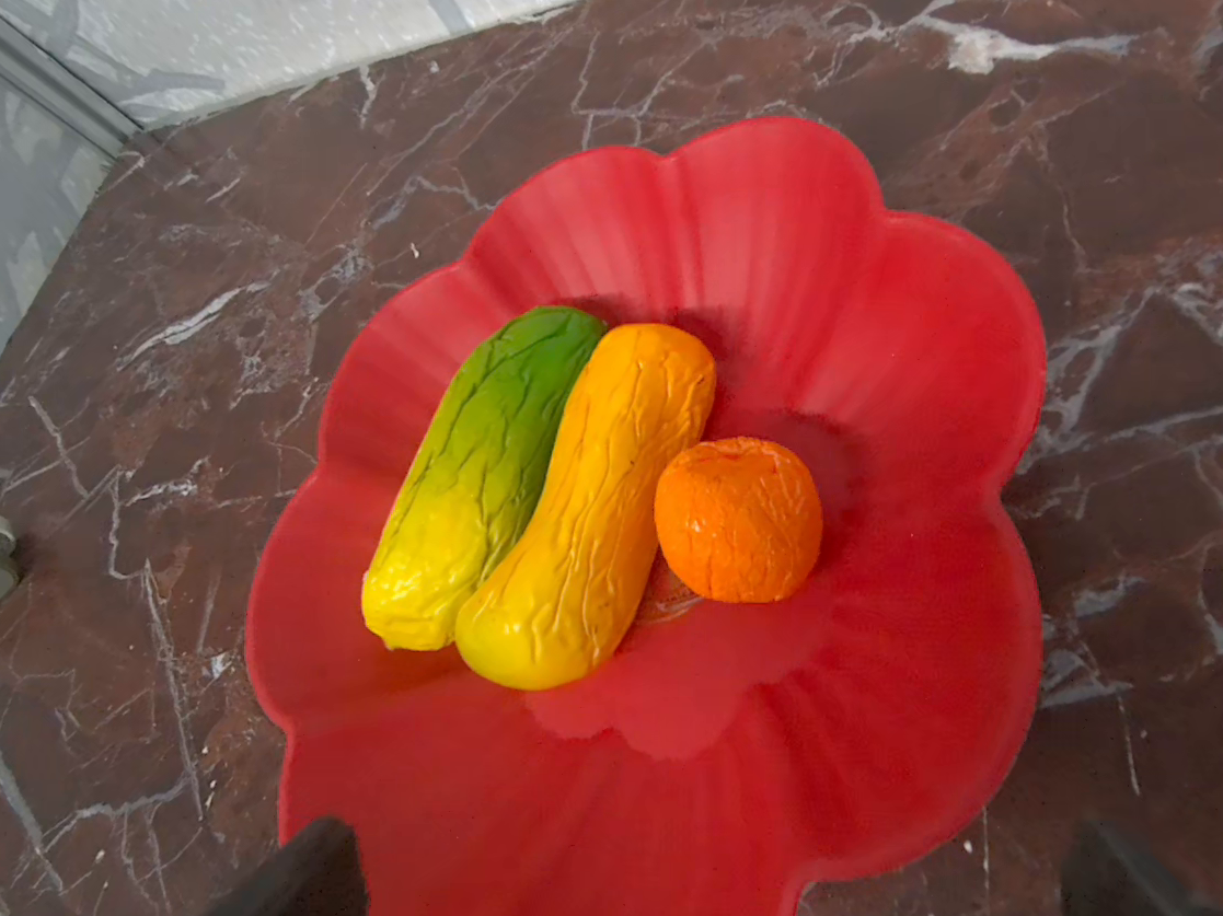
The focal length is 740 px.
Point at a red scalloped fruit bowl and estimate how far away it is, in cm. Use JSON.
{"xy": [602, 827], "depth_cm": 21.0}
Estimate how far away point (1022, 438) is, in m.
0.17
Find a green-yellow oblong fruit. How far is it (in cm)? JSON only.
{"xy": [479, 472], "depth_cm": 24.2}
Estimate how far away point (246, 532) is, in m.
0.35
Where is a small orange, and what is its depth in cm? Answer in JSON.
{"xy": [741, 522], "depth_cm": 19.6}
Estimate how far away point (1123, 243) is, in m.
0.23
